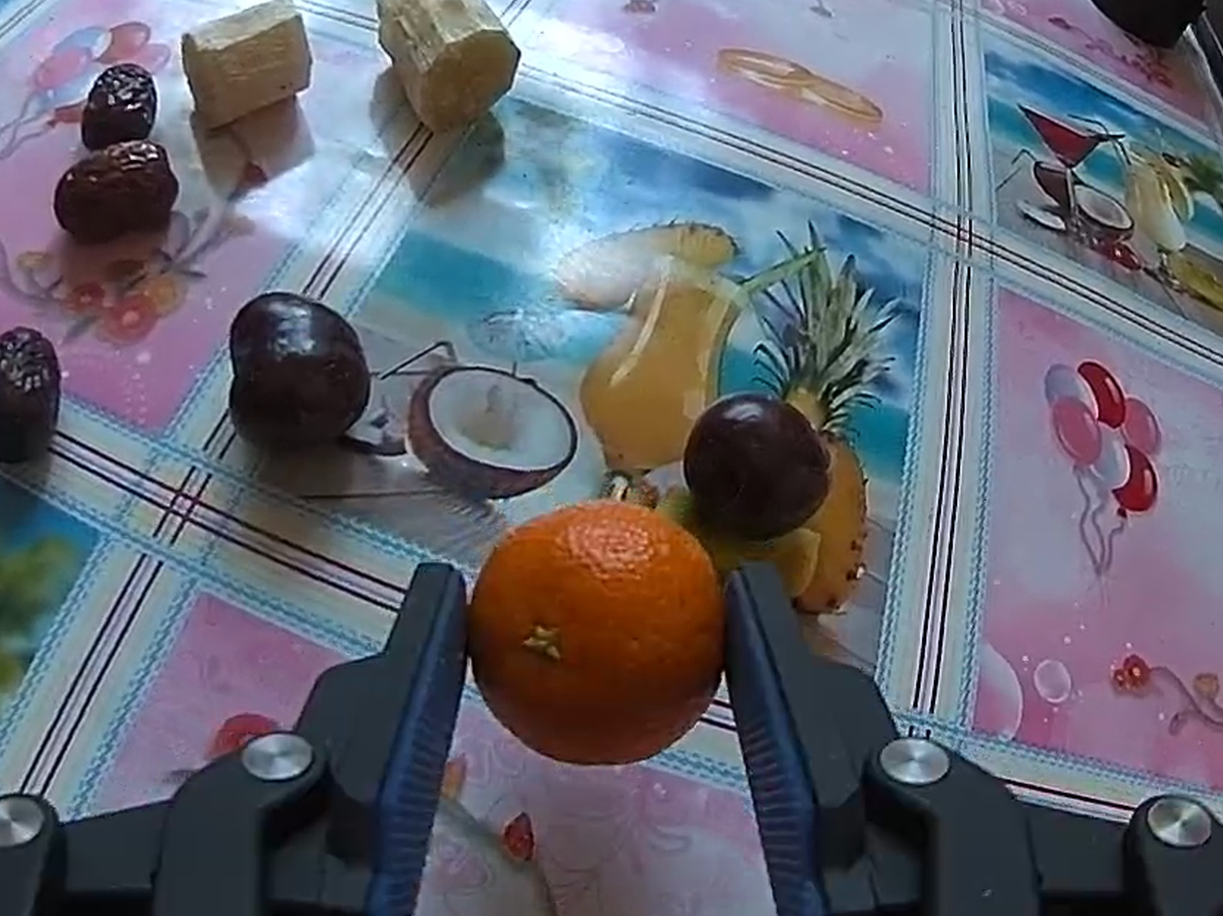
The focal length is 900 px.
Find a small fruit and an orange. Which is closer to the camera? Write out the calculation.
Small fruit: pixel (303, 382), depth: about 15.5 cm
Orange: pixel (596, 614), depth: about 10.4 cm
Comparison: 10.4 < 15.5
Closer: orange
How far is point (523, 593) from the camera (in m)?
0.107
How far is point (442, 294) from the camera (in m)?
0.197
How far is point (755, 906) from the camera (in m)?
0.133
